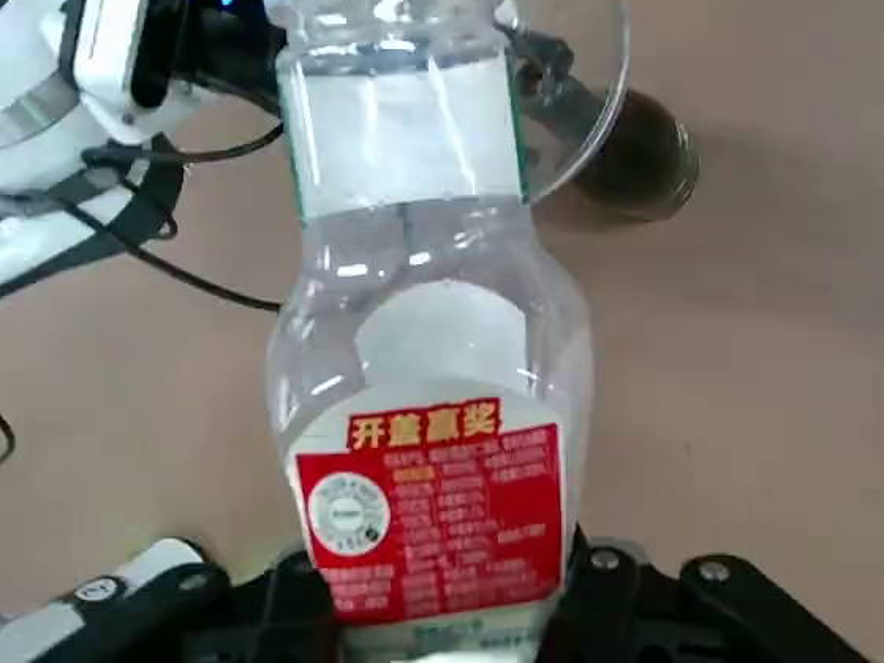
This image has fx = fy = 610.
**Question:** Quick check: width of the red label at (435, 519)?
**Answer:** 1.5 inches

**Question:** How far into the scene is the red label at (435, 519), counting from the camera?
**Answer:** 3.6 inches

